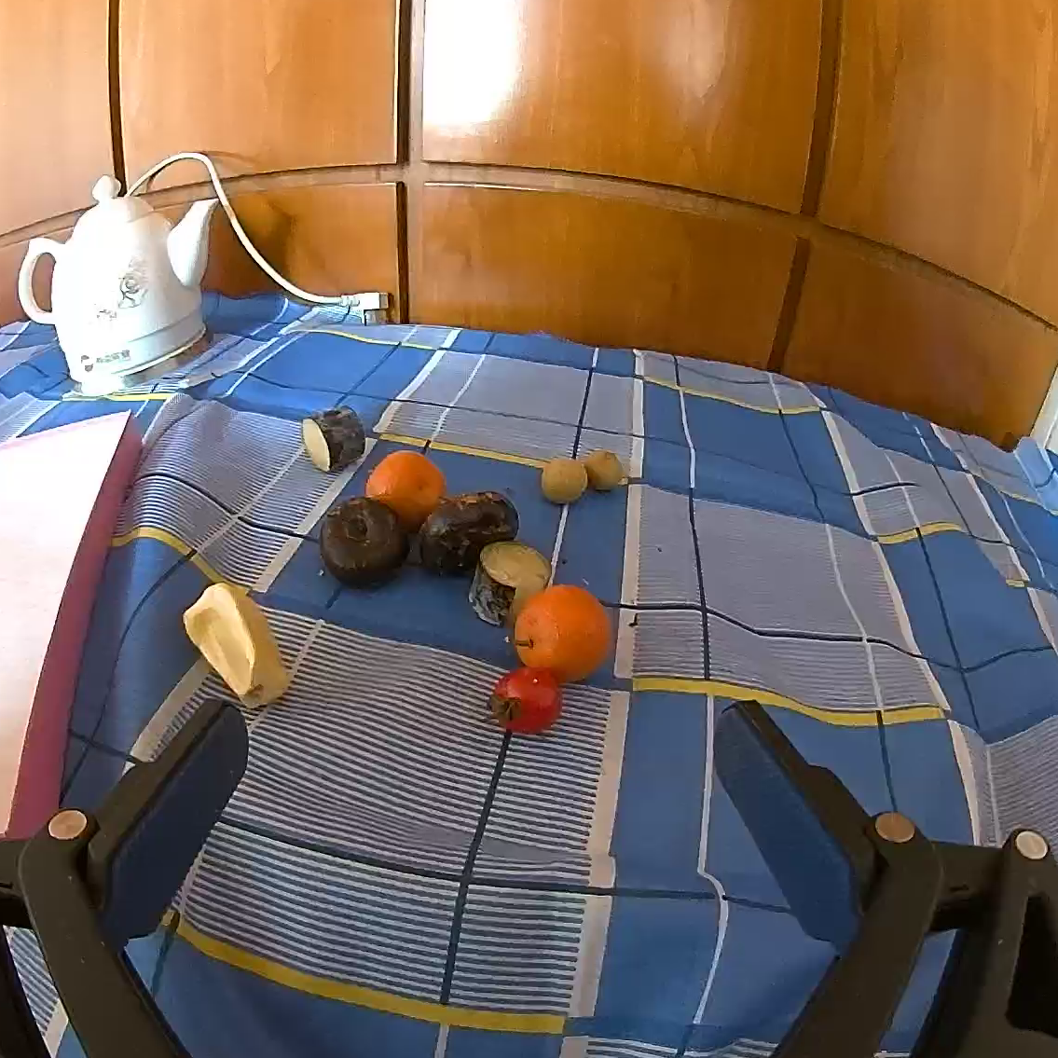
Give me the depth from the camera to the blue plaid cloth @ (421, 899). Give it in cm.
roughly 15.0 centimetres
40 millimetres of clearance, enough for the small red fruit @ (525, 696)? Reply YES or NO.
YES
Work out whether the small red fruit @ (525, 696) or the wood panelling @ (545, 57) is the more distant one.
the wood panelling
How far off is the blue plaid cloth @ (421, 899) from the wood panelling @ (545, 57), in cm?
roughly 59.0 centimetres
